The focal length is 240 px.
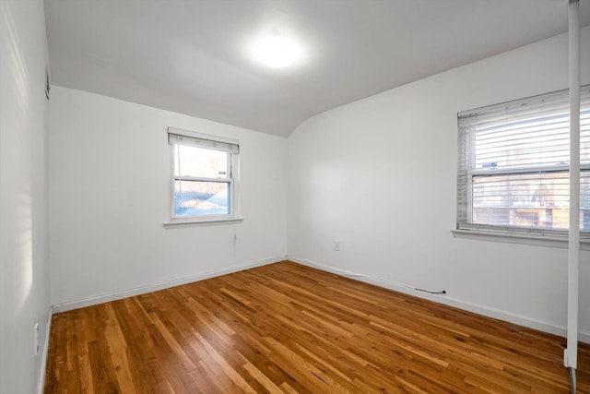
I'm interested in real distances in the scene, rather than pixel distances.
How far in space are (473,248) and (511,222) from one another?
15.3 inches

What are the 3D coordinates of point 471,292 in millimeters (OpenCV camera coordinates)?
(1739, 944, 2346)

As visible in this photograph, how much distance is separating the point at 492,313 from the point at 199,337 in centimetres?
264

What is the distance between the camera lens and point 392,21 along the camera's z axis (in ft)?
5.92

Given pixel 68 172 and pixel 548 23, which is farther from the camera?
pixel 68 172

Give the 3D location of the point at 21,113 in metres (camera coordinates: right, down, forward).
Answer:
(-1.12, -0.34, 0.97)

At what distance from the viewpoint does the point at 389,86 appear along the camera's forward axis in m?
2.82

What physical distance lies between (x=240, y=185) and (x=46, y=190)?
84.1 inches

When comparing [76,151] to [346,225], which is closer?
[76,151]

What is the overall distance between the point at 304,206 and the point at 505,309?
107 inches

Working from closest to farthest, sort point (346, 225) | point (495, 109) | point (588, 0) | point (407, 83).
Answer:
point (588, 0), point (495, 109), point (407, 83), point (346, 225)

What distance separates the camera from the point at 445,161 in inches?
98.9

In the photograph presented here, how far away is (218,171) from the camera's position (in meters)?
3.61

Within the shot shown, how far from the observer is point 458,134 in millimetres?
2443

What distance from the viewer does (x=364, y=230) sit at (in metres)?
3.19

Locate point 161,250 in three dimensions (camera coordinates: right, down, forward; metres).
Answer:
(-1.66, 0.67, 2.97)

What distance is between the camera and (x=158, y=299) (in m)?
2.65

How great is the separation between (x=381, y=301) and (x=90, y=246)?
315cm

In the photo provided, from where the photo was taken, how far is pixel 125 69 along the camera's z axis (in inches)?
89.5

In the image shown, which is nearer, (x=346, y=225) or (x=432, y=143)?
(x=432, y=143)

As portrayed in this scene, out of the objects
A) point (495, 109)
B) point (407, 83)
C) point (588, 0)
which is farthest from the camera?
point (407, 83)

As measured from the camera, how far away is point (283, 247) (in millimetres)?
4379

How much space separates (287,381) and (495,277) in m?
2.10
